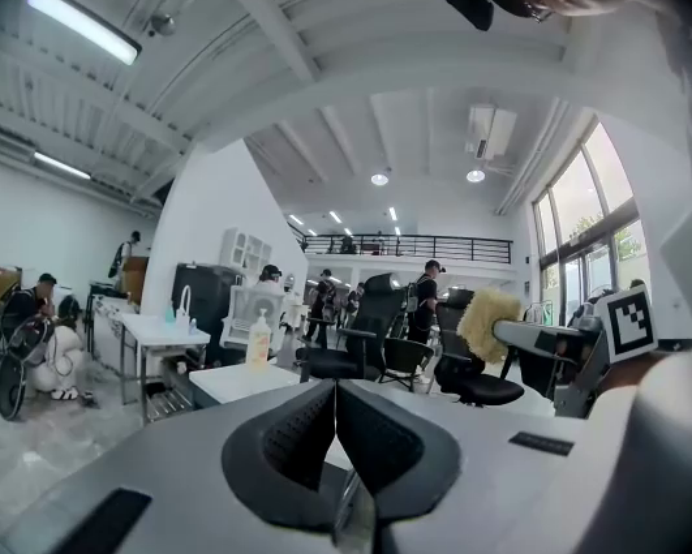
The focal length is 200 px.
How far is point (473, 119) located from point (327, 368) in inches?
217.47

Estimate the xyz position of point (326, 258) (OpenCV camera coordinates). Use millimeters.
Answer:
(-687, -649, 6911)

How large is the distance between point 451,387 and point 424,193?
6.632m

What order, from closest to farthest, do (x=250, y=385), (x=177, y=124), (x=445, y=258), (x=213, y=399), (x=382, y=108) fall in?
(x=213, y=399) → (x=250, y=385) → (x=177, y=124) → (x=382, y=108) → (x=445, y=258)

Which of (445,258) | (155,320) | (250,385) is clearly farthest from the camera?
(445,258)

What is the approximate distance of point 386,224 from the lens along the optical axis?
6820mm

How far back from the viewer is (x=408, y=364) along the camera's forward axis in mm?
1367

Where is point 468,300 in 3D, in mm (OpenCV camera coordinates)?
(1058, 197, 1561)

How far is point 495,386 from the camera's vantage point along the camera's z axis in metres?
1.048

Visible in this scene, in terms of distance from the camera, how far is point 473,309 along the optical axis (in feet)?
0.792

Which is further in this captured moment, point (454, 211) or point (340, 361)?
point (454, 211)

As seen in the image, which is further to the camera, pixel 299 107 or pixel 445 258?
pixel 445 258

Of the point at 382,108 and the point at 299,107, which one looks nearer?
the point at 299,107

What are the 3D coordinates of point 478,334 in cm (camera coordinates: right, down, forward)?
(17.4, 7.4, 22.7)

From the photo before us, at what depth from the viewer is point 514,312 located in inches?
7.75

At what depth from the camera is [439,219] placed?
6.273m

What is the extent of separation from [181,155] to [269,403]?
9.924ft

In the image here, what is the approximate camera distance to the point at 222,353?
1.606 meters

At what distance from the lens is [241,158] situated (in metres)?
3.010

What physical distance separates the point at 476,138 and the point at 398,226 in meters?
3.582

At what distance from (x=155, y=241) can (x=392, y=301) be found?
2322 millimetres

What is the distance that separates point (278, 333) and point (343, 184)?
6.166m

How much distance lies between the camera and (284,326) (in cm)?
182.8
